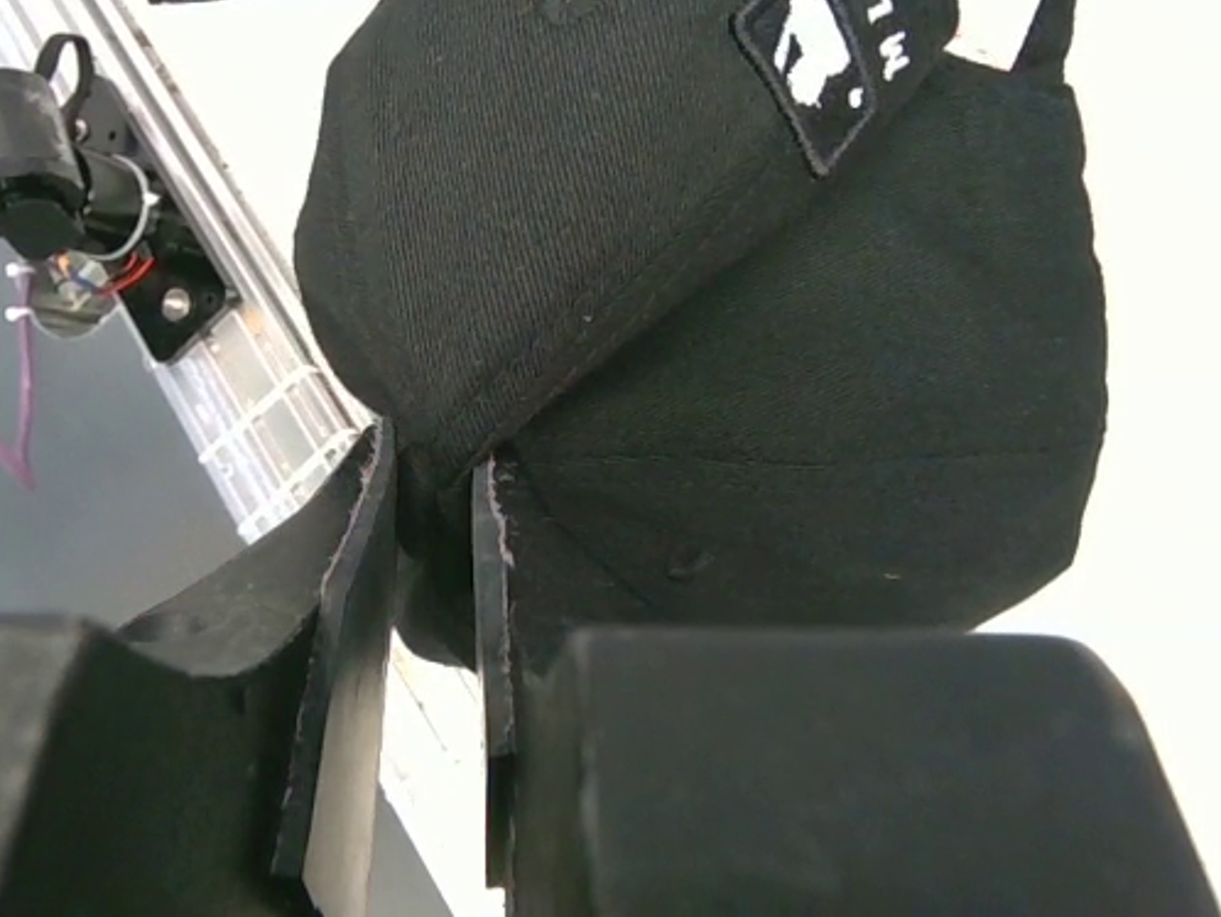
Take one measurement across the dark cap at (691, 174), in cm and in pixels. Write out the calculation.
Real size ~ 12.7 cm
Edge pixels: (317, 162), (1082, 187)
Apparent size = sqrt((1082 - 317)**2 + (187 - 162)**2) = 765 px
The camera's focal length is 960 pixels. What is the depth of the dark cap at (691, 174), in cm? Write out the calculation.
Distance = focal length * real size / apparent size = 960 * 12.7 / 765 = 15.9 cm
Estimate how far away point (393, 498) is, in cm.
12.6
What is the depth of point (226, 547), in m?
0.57
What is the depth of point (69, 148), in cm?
52.0
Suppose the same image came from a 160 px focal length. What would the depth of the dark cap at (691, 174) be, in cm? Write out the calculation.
Distance = focal length * real size / apparent size = 160 * 12.7 / 765 = 2.7 cm
